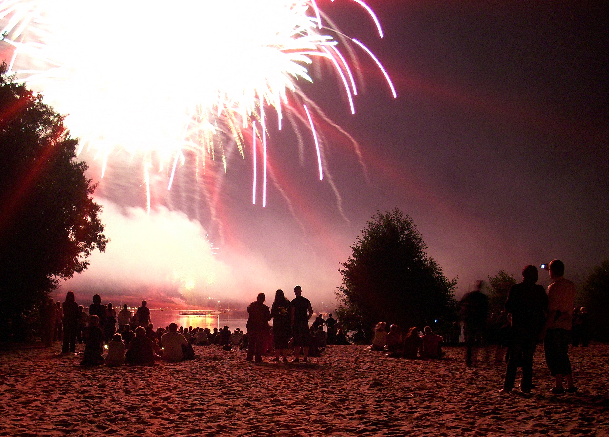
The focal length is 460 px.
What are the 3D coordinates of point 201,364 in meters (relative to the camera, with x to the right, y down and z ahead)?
(-2.86, 4.07, 12.93)

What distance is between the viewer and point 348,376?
10422 mm

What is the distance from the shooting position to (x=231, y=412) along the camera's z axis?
646cm

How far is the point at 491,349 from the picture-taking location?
19781 mm

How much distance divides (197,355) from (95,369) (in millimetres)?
4688

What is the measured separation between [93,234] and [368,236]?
22.7 meters

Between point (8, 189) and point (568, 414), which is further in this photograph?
point (8, 189)

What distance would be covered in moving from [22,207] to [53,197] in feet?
4.80

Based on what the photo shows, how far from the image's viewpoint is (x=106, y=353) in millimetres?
16469

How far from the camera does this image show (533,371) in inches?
419

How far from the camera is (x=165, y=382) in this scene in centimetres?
940

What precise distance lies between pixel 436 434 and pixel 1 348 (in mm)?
16184

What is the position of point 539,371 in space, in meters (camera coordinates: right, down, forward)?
(5.54, 3.59, 10.94)

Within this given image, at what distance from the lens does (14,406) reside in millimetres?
6559

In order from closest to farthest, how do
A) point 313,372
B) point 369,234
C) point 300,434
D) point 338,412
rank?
point 300,434 → point 338,412 → point 313,372 → point 369,234

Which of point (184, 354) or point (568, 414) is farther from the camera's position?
point (184, 354)

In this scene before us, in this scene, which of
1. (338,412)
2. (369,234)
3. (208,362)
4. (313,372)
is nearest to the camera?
(338,412)

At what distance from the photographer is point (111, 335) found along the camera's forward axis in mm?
18000

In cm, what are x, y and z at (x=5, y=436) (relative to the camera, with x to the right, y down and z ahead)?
(-313, 228, 486)

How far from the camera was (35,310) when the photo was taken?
21281mm

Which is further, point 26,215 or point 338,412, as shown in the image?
point 26,215

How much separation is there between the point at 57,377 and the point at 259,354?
5666mm

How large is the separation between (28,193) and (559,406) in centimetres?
1846
